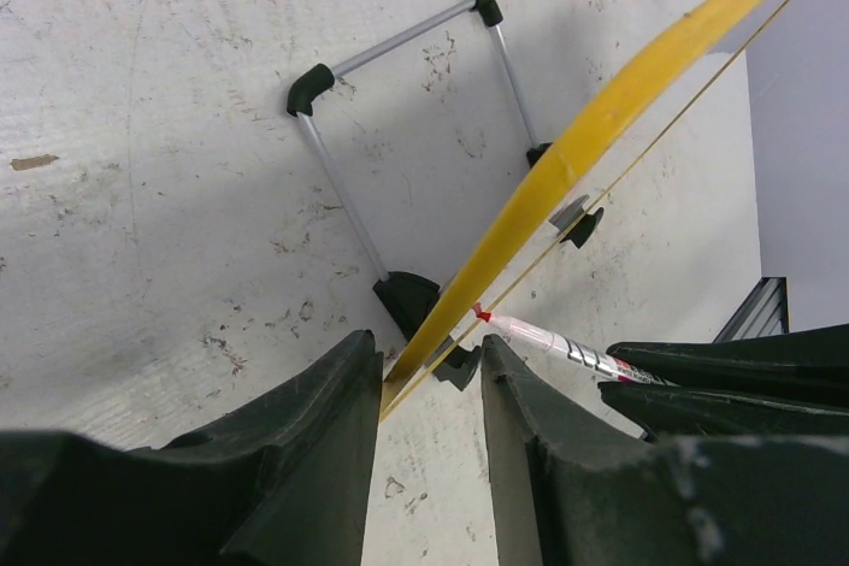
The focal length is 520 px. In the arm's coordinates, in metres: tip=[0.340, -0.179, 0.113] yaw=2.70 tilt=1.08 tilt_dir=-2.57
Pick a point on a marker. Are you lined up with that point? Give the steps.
Marker: at (544, 340)
Where the gripper would land if it went straight down: (265, 314)
Error right in the image ≈ 0.079 m
Error up in the image ≈ -0.009 m
Image right, in the arm's axes = (cos(yaw), sin(yaw)) = (cos(2.70), sin(2.70)) = (-0.904, 0.427)
Image up, in the arm's axes = (-sin(yaw), cos(yaw)) = (-0.427, -0.904)
Move = error right × image right + error up × image up = 0.079 × (-0.904, 0.427) + (-0.009) × (-0.427, -0.904) = (-0.068, 0.042) m
Goal = tip + move = (0.340, -0.179) + (-0.068, 0.042) = (0.272, -0.137) m
Length of the move = √((-0.068)² + 0.042²) = 0.080 m
Lined up (within 0.02 m)? 0.080 ≥ 0.02, so no
